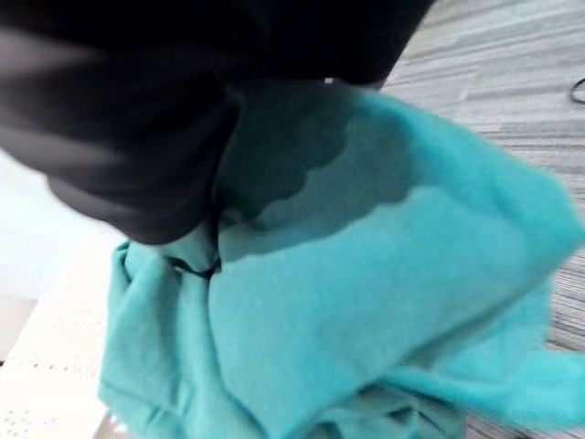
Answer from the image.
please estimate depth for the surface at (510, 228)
approx. 9.4 cm
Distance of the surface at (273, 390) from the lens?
approx. 8.7 cm
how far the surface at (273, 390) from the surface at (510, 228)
approx. 9.2 cm
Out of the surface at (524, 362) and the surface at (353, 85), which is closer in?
the surface at (353, 85)
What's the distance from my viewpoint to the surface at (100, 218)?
approx. 8.2 cm
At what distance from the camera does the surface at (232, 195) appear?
approx. 8.6 cm
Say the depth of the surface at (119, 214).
approx. 8.1 cm
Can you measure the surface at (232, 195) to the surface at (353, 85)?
approx. 4.4 cm
